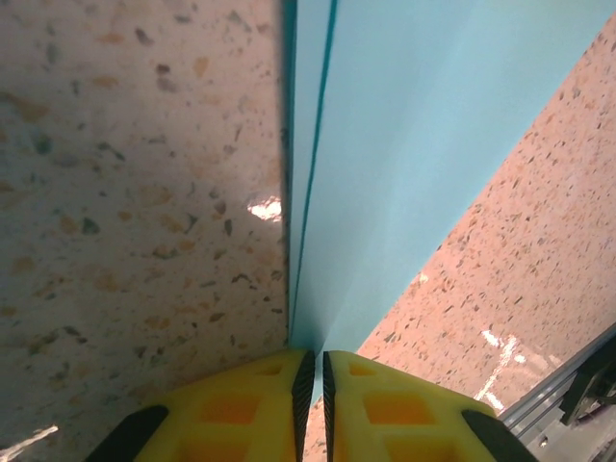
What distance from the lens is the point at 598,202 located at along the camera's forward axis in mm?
161

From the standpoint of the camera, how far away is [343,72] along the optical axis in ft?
0.210

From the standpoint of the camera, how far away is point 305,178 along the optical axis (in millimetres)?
69

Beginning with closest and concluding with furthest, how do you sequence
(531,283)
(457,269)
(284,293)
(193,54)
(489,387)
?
1. (193,54)
2. (284,293)
3. (457,269)
4. (531,283)
5. (489,387)

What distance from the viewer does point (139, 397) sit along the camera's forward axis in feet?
0.228

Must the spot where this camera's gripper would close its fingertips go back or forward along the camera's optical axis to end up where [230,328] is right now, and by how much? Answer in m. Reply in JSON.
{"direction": "back", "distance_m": 0.018}

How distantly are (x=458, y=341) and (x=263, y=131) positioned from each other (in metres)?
0.117

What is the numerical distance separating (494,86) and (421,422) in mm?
75

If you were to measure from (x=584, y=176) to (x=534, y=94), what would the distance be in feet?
0.205

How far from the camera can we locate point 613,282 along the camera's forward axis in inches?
9.38

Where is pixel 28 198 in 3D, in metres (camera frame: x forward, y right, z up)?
(0.047, -0.035, 0.004)

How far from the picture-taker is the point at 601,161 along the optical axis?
14.3cm

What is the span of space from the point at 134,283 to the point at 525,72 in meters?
0.100

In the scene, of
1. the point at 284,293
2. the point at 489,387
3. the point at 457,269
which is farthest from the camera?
the point at 489,387

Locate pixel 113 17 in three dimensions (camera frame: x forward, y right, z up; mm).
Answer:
(44, -23, 25)

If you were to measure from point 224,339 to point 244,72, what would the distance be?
1.97 inches

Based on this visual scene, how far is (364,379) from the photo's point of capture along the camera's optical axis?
73 millimetres

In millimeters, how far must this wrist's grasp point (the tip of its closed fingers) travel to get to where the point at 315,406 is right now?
18

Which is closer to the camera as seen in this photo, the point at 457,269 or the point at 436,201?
the point at 436,201

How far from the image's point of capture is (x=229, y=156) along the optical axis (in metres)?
0.059

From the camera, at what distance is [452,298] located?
12.2 centimetres

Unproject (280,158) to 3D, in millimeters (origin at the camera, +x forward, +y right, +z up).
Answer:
(65, -5, 12)

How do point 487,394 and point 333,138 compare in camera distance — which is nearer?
point 333,138

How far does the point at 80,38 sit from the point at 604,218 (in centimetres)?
21.2

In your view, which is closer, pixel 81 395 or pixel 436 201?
pixel 81 395

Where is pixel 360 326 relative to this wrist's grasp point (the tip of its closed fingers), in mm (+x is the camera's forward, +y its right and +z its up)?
(7, 13, 9)

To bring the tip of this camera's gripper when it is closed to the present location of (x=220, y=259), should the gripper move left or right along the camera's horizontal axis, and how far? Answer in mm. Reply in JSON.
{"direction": "left", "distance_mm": 17}
